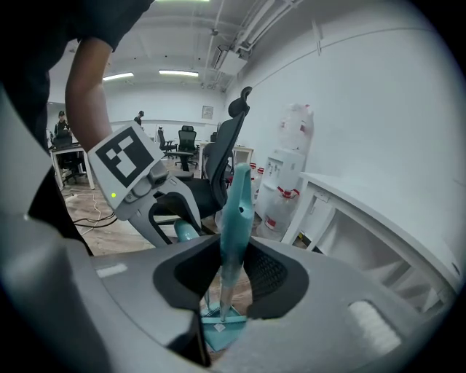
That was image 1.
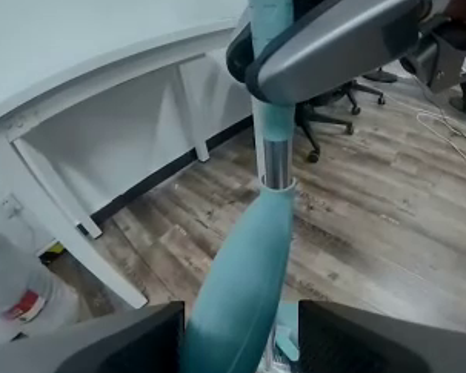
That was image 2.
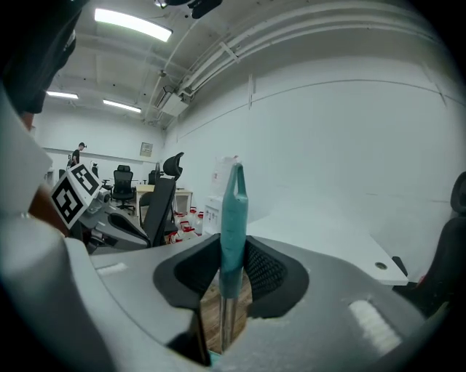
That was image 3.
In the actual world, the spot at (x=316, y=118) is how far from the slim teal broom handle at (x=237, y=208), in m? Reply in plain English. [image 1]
Roughly 1.257m.
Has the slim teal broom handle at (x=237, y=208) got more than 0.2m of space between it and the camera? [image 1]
no
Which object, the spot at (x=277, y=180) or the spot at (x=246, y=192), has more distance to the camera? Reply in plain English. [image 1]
The spot at (x=277, y=180).
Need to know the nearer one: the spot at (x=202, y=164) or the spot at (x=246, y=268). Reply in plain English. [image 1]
The spot at (x=246, y=268), it seems.
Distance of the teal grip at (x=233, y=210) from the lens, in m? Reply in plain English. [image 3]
It's 0.082m away.
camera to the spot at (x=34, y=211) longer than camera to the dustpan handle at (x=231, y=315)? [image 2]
yes
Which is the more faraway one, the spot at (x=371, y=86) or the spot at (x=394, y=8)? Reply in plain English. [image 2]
The spot at (x=371, y=86) lies farther out.
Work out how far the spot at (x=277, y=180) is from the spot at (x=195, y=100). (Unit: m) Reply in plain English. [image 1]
~4.715m
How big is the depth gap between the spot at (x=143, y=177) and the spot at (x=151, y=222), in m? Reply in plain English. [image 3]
My estimate is 3.100m.
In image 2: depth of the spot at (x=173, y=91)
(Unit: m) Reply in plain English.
Roughly 1.098m from the viewpoint.
